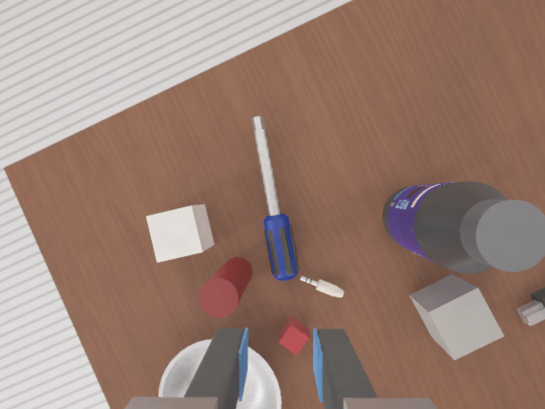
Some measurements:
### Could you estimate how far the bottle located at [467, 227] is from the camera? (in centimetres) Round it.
Roughly 14 cm.

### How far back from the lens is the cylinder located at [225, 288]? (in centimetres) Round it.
The cylinder located at [225, 288] sits about 19 cm away.

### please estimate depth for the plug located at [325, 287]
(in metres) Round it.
I'd say 0.24 m.

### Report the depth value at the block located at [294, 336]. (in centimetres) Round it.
Roughly 23 cm.

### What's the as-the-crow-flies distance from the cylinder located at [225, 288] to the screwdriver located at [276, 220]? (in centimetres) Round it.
Somewhere around 6 cm.

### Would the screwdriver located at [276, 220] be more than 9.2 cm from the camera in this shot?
Yes.

